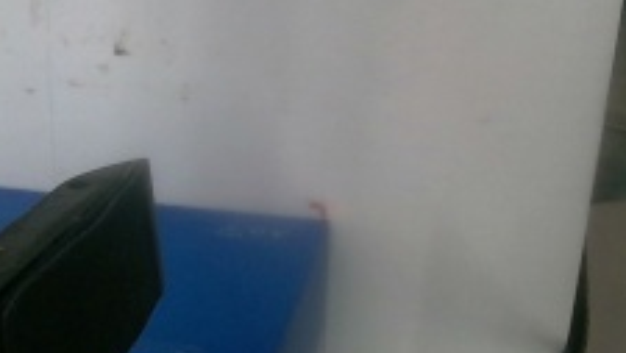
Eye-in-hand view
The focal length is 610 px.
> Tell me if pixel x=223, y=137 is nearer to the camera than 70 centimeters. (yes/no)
Yes.
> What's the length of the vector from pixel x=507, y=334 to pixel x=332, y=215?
12.0 centimeters.
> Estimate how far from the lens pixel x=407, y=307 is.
34.2 centimeters.
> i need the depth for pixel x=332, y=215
33.5 centimeters.
